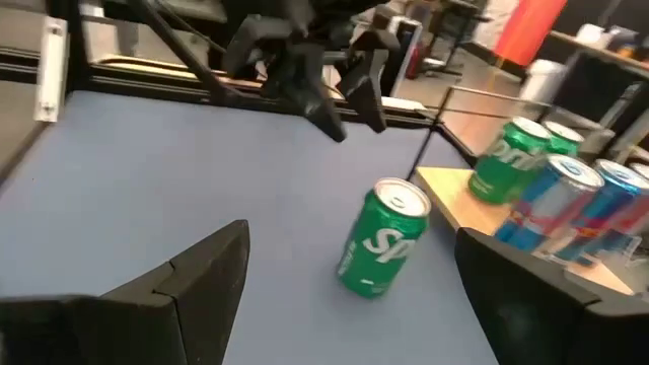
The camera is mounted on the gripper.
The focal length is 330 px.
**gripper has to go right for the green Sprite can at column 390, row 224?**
Yep.

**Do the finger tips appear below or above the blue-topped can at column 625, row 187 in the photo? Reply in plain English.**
In the photo, the finger tips are below the blue-topped can at column 625, row 187.

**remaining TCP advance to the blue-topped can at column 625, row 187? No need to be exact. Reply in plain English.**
0.22 m forward.

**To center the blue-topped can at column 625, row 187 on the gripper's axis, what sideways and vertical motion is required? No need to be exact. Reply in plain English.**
The gripper should go 0.30 m right and 0.07 m down.

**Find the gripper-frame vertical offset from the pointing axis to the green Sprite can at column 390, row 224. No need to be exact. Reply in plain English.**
Go 0.08 m down.

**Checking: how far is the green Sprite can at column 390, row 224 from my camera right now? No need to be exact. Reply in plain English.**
Roughly 0.29 m from the viewpoint.

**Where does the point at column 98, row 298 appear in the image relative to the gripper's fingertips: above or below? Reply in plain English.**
In the image, the point at column 98, row 298 is below the gripper's fingertips.

